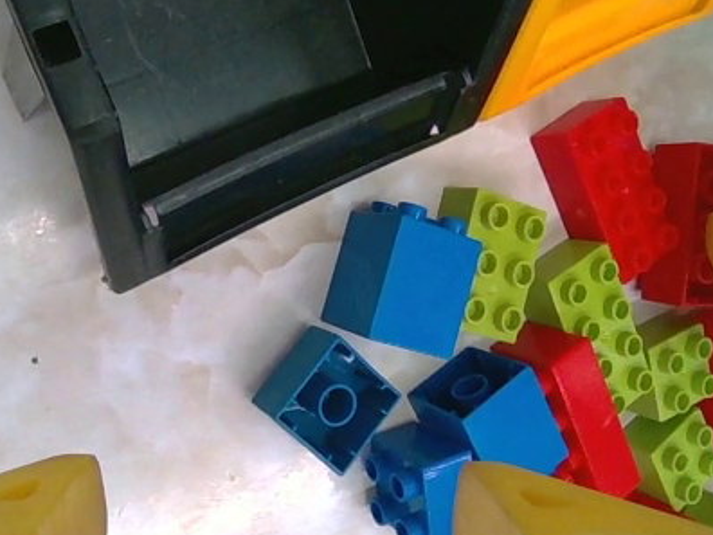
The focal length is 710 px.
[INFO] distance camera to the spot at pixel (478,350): 26 cm.
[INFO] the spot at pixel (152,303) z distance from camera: 21 cm.
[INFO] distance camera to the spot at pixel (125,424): 21 cm.
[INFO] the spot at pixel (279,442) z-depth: 24 cm.
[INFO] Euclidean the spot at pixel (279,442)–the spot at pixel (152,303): 6 cm.
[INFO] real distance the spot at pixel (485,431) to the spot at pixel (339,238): 8 cm.
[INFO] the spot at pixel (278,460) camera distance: 24 cm.
